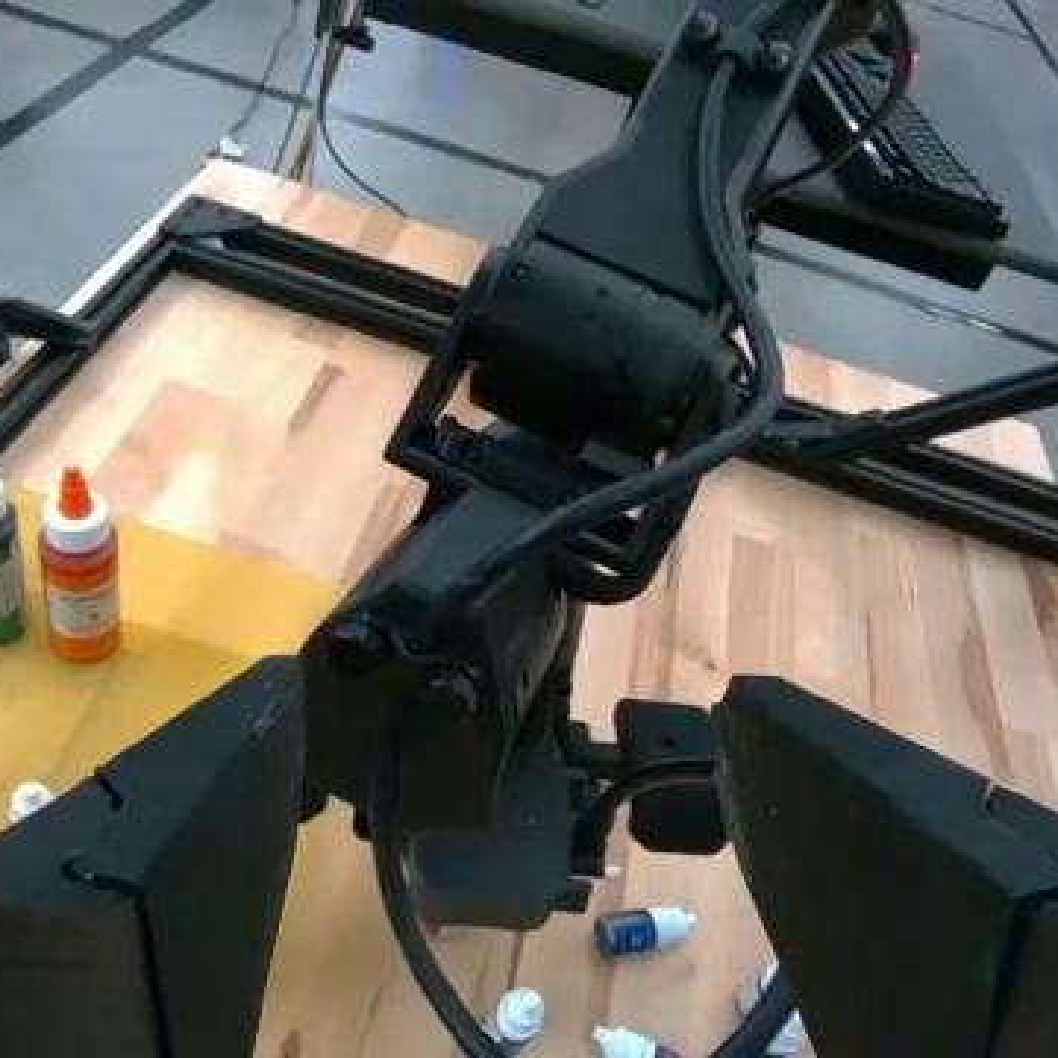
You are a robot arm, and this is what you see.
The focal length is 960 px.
is the orange bottle at [77, 515] thinner than 60 mm across
(Y/N)
Y
Now find how far the orange bottle at [77, 515] is from the yellow tray at [4, 715].
112 mm
